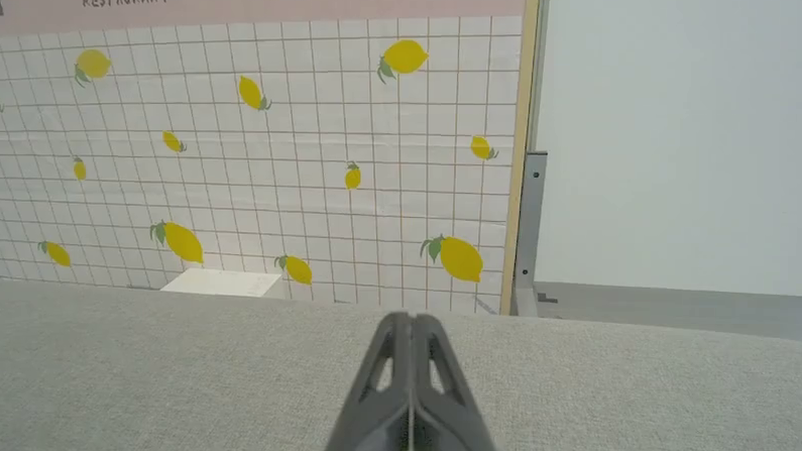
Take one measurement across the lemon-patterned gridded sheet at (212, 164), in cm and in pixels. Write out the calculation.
Physical size ≈ 47.6 cm
Endpoints: (212, 24), (212, 267)
Size in the image = 267 - 24 = 243 px
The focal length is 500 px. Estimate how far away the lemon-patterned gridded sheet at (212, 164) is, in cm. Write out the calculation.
Depth = focal length · physical size / size in the image = 500 · 47.6 / 243 = 97.9 cm
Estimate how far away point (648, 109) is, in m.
0.903
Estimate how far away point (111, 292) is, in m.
0.515
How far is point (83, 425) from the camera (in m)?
0.317
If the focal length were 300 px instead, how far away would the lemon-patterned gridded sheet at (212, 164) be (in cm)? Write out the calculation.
Depth = focal length · physical size / size in the image = 300 · 47.6 / 243 = 58.8 cm
